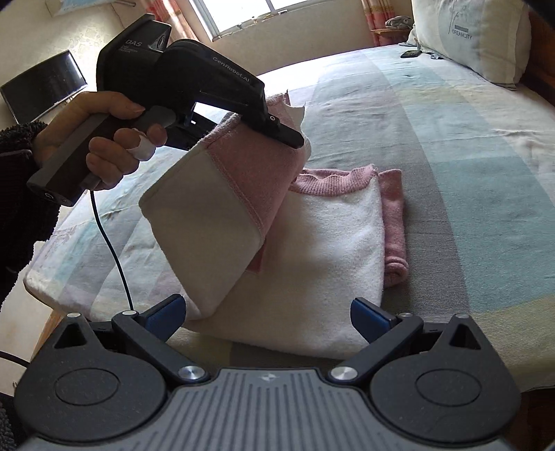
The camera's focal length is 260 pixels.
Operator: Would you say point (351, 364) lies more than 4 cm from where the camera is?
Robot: yes
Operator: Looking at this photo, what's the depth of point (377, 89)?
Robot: 56.4 cm
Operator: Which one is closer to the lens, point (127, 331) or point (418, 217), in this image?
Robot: point (127, 331)
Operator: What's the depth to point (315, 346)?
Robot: 20.3 cm
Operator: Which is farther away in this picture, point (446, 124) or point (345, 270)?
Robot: point (446, 124)
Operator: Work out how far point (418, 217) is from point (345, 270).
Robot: 11.9 cm
